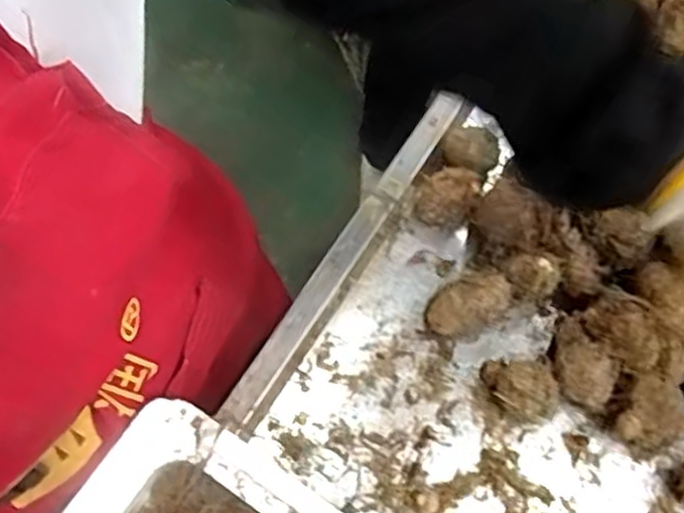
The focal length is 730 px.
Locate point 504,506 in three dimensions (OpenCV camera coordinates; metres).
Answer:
(0.106, 0.163, 0.483)

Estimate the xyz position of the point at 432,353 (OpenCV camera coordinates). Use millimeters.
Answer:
(64, 68, 518)

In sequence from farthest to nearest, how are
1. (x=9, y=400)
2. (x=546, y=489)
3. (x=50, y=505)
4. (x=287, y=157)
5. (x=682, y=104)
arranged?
(x=287, y=157) → (x=546, y=489) → (x=50, y=505) → (x=682, y=104) → (x=9, y=400)

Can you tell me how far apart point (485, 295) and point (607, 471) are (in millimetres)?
142

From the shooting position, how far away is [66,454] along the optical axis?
39.8 cm

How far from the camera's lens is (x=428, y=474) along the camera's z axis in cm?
49.0

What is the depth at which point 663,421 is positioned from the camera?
0.46 metres

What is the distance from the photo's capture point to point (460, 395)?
0.51 meters

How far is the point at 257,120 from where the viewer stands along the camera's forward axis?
59.16 inches

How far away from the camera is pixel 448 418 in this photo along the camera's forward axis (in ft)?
1.65

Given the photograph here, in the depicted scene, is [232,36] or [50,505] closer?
[50,505]

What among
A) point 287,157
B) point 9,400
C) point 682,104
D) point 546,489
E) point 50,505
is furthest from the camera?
point 287,157

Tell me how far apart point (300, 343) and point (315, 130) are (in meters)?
1.03

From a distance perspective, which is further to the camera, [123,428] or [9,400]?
[123,428]

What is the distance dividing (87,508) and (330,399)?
16.9cm

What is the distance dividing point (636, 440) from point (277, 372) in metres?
0.24

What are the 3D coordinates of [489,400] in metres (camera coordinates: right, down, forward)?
(0.101, 0.099, 0.504)

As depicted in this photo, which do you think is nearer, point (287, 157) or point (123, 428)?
point (123, 428)

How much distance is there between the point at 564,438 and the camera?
19.58 inches

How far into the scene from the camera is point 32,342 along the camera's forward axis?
0.27 meters

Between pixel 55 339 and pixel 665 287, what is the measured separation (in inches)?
15.44

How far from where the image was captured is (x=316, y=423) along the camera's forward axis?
0.50m

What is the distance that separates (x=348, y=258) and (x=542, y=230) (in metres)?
0.14
